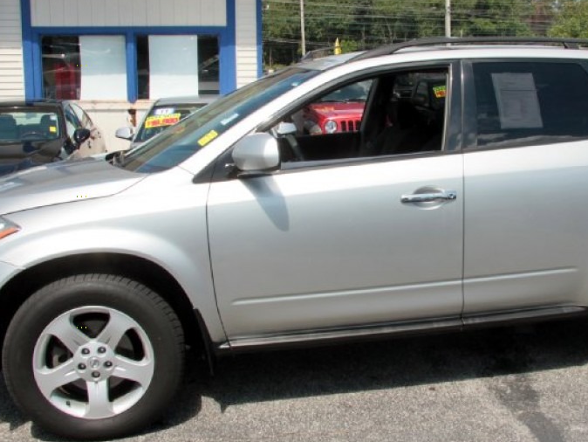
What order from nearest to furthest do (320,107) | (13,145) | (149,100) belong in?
1. (320,107)
2. (13,145)
3. (149,100)

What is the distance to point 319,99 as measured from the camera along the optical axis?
12.9 ft

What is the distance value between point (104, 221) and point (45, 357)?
0.68 m

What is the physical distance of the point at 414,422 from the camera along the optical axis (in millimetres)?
3742

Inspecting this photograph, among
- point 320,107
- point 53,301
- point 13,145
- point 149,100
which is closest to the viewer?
point 53,301

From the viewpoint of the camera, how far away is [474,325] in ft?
13.0

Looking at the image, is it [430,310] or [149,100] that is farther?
[149,100]

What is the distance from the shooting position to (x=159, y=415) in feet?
12.2

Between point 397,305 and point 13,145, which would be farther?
point 13,145

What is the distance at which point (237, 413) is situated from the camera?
12.9 feet

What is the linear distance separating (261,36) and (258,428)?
12555mm

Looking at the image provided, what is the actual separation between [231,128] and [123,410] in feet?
4.67

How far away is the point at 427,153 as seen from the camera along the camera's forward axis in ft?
12.6

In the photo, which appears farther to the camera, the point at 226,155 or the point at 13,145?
the point at 13,145

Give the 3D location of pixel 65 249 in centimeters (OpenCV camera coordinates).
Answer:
(-101, 13, 351)

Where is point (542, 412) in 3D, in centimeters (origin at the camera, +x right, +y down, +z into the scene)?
(124, 96, 380)

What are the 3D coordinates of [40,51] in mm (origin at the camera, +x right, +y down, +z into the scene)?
(-4713, -3150, 14859)

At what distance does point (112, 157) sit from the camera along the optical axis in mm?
4600

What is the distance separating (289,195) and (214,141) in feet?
1.52

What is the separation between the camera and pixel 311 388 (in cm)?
420

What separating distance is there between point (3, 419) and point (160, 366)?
3.06 feet

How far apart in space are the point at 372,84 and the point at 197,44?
10680mm

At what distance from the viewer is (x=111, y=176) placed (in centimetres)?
386
